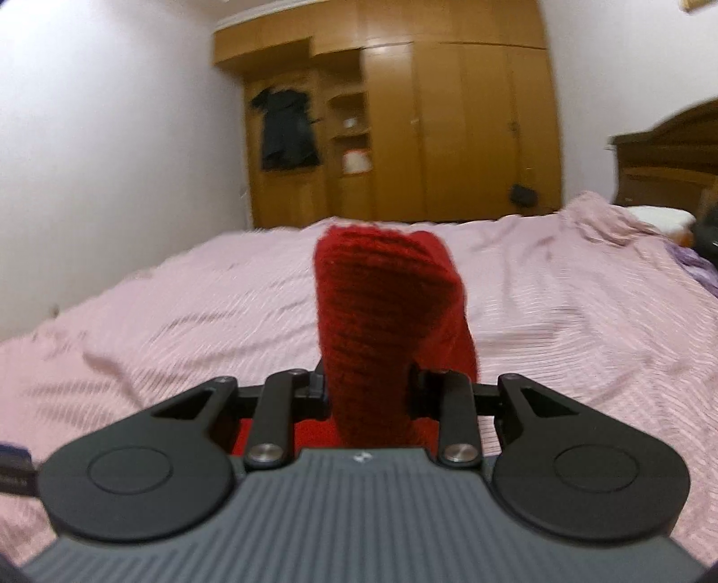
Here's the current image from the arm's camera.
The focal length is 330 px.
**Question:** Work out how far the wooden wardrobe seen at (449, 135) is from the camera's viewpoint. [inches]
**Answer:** 92.8 inches

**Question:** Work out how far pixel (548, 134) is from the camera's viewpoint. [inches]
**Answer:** 85.8 inches

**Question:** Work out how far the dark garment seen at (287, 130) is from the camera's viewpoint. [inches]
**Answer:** 118.7 inches

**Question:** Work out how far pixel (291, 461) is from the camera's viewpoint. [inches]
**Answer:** 2.3 inches

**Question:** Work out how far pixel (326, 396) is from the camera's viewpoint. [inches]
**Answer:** 3.9 inches

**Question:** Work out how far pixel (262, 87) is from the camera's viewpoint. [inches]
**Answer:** 121.8 inches

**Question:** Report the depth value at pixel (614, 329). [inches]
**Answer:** 15.8 inches

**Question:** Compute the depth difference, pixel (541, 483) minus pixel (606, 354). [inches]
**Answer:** -12.4 inches

